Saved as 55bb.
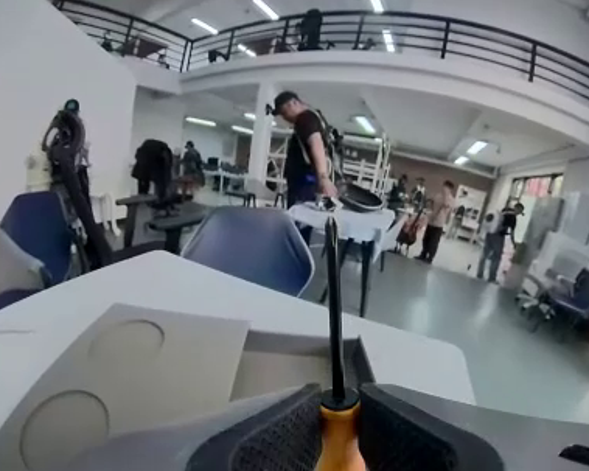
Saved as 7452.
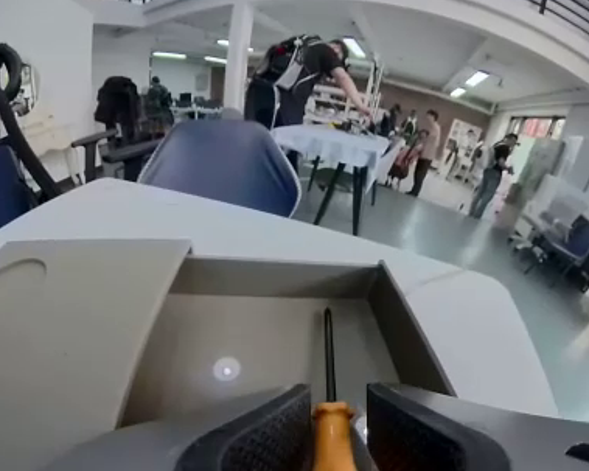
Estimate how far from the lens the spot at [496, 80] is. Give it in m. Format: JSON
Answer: {"estimate_m": 3.2}
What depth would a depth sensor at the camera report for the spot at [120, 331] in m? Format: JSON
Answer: {"estimate_m": 0.1}
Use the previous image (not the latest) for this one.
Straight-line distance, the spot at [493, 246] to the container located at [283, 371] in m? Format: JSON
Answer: {"estimate_m": 4.7}
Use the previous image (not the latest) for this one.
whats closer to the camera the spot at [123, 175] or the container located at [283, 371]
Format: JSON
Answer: {"estimate": "container located at [283, 371]"}
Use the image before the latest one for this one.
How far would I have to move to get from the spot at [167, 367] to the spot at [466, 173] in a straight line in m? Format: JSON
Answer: {"estimate_m": 5.9}
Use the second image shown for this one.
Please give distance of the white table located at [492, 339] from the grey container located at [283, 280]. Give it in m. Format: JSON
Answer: {"estimate_m": 0.2}
